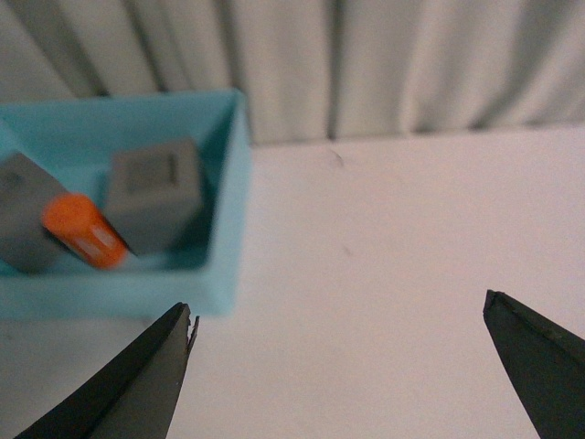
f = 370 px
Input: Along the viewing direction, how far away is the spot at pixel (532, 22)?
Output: 36.3 cm
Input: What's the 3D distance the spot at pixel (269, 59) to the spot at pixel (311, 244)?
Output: 20.5 cm
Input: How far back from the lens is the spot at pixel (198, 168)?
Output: 39.0 cm
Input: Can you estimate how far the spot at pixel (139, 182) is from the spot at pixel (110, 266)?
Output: 10.5 cm
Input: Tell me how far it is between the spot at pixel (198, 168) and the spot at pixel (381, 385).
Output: 28.0 cm
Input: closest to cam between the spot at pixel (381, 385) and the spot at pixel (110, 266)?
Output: the spot at pixel (381, 385)
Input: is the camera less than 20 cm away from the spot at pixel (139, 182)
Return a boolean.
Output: false
